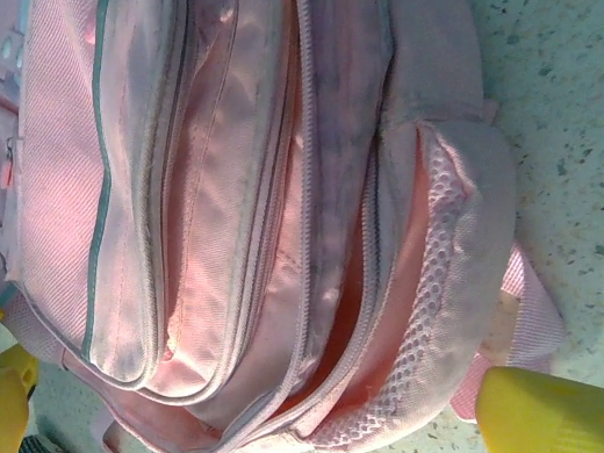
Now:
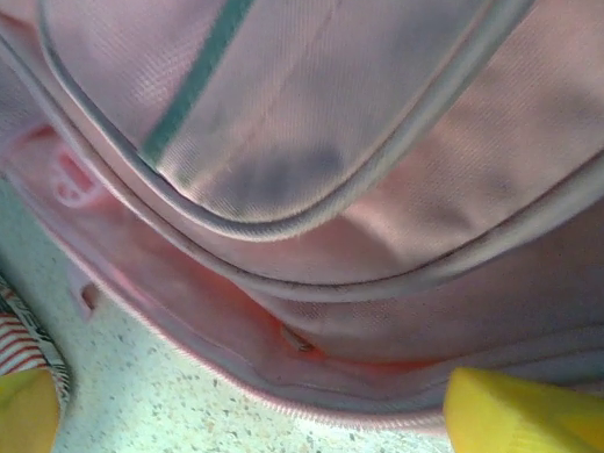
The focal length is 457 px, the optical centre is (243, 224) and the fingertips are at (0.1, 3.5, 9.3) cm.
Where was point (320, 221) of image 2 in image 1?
[148, 377]
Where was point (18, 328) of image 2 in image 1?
out of view
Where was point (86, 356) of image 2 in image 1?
out of view
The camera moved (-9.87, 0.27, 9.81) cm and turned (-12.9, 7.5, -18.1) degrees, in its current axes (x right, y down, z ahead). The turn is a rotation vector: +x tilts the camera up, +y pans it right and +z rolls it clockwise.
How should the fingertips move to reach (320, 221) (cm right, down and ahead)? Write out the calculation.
In image 1: (148, 377)
Lens distortion: small
With the camera's turn undone = (148, 377) rotated by (12.9, -7.5, 18.1) degrees = (62, 228)
Parallax in x = 62 − 320 = -258 px
Pixels from centre = 62 − 243 = -181 px
Depth = (focal length × move right − pixels from centre × move ahead) ÷ parallax = (457 × (-9.87) − (-181) × 9.81) ÷ (-258) = (-4510.59 − (-1775.61)) ÷ (-258) = -2734.98 ÷ (-258) = 10.6 cm
Right of the camera = (x − centre x) × depth ÷ focal length = (320 − 243) × 10.6 ÷ 457 = 1.8 cm
Down from the camera = (y − centre y) × depth ÷ focal length = (221 − 224) × 10.6 ÷ 457 = -0.1 cm
Offset = (right, down, depth) − fingertips = (1.8, -0.1, 10.6) − (0.1, 3.5, 9.3) = (1.7, -3.6, 1.3) cm
Would the fingertips close on that exact spot? no
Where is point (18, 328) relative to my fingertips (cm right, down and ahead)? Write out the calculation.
In image 1: out of view, so can't triangulate
Depth by eye ≈ 30.3 cm
Right of the camera ≈ -15.1 cm
Down from the camera ≈ 7.0 cm
Offset = (right, down, depth) − fingertips = (-15.1, 7.0, 30.3) − (0.1, 3.5, 9.3) = (-15.2, 3.5, 21.0) cm
Would the fingertips close on that exact spot? no
